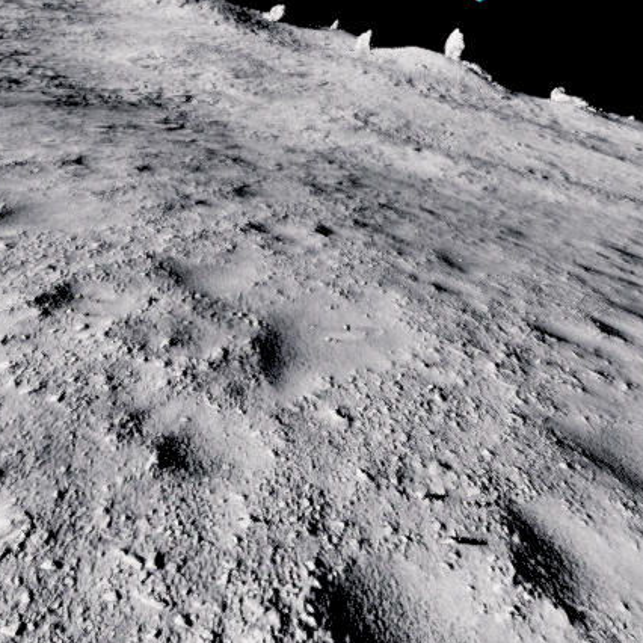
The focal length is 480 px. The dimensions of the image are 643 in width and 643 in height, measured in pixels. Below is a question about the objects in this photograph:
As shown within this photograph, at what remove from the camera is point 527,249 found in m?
8.95

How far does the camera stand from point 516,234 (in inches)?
401

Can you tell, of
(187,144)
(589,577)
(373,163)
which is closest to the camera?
(589,577)

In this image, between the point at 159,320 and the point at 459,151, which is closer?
the point at 159,320

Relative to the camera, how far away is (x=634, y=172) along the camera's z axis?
2550 centimetres

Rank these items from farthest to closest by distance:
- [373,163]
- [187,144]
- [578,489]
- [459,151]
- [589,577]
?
[459,151] → [373,163] → [187,144] → [578,489] → [589,577]

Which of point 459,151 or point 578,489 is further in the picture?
point 459,151

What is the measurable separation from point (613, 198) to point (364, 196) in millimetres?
13650

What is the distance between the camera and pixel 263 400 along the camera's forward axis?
10.9 feet

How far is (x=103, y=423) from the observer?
292cm

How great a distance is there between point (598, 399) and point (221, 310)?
3.37m

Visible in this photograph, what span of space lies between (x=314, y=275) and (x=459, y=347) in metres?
1.96

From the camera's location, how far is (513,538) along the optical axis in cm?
246

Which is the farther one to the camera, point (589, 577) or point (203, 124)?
point (203, 124)

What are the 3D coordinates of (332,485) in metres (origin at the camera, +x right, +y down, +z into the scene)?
(0.07, 0.93, 2.68)

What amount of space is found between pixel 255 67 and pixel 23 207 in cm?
3963

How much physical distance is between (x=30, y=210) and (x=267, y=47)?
177ft

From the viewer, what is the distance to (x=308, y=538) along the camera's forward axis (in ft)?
7.67

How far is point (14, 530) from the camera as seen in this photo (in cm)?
221

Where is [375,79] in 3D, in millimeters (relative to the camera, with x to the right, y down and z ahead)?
(4959, -21875, 44897)

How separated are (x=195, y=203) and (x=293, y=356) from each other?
4.77 meters

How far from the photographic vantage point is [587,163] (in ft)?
84.3

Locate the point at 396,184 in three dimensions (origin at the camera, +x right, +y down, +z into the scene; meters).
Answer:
(2.11, -3.78, 13.61)
